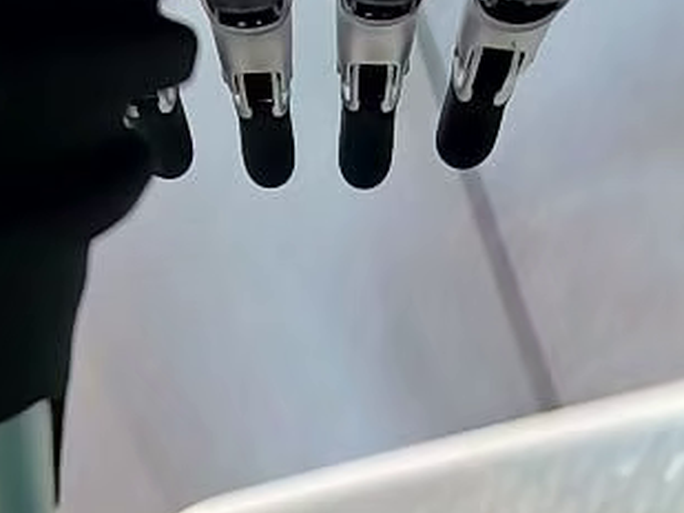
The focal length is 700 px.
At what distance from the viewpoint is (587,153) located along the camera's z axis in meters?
0.536

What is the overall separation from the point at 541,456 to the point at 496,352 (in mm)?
328

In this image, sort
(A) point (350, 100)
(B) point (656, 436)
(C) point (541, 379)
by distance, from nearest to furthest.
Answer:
(A) point (350, 100) → (B) point (656, 436) → (C) point (541, 379)

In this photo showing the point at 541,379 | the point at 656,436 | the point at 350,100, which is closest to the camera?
the point at 350,100

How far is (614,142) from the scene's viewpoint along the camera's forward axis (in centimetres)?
52.1

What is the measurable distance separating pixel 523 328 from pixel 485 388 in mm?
76

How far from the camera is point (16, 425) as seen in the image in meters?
0.067

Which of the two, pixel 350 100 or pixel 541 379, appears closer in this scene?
pixel 350 100

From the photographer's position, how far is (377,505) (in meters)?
0.307

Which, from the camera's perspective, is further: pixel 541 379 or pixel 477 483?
pixel 541 379

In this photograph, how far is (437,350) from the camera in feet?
2.218

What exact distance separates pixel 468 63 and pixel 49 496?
4.89 inches

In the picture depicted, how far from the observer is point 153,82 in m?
0.067

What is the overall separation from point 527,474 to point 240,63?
0.221m

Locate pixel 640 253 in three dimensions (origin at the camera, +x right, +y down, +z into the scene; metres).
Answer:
(0.213, 0.000, 0.520)

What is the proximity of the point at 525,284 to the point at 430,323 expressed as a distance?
0.371ft

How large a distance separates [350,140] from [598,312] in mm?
423

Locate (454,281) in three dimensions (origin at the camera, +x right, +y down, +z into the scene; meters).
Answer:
(0.102, 0.024, 0.644)

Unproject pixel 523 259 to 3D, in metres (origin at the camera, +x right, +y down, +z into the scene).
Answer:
(0.149, 0.004, 0.591)

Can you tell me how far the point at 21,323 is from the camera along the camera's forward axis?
64 mm

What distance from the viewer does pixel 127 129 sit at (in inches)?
2.64

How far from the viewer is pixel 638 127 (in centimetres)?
50.7
